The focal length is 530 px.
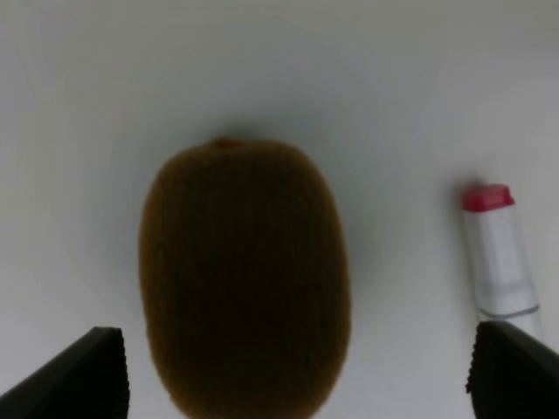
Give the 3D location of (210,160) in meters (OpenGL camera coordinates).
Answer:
(-0.017, 0.012, -0.122)

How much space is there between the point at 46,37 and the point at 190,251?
84 millimetres

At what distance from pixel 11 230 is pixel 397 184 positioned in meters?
0.119

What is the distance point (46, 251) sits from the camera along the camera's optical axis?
0.538 ft

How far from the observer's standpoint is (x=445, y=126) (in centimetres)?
16.4

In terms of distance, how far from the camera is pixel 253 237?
122 mm

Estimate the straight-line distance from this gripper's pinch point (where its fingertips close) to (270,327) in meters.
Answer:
0.008

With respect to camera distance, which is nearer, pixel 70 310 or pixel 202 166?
pixel 202 166

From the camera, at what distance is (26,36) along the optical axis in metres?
0.157

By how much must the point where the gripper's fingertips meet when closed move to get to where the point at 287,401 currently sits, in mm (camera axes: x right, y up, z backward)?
(-3, -16, -6)

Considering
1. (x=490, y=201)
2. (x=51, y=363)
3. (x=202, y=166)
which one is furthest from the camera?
(x=490, y=201)

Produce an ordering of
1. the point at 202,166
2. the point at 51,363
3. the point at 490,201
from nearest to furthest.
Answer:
the point at 51,363, the point at 202,166, the point at 490,201

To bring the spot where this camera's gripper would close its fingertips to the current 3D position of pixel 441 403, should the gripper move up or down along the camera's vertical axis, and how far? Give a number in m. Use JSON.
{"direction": "down", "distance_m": 0.032}

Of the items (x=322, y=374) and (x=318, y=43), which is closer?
(x=322, y=374)

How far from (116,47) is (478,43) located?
10.8cm

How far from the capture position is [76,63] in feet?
0.519

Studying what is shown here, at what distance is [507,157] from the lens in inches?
6.42

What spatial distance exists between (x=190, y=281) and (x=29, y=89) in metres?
0.082

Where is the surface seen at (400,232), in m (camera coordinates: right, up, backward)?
(0.036, -0.006, -0.166)

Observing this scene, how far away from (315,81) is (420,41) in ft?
0.111

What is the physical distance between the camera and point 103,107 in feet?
0.525

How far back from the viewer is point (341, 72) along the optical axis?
0.161 meters

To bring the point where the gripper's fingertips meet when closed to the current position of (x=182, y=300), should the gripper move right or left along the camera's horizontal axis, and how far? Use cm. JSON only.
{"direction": "left", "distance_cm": 2.8}

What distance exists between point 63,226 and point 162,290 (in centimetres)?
5.5

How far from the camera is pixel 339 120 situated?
0.533ft

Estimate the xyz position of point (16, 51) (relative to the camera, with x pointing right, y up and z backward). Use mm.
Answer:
(-79, 47, -157)

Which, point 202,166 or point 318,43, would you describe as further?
point 318,43
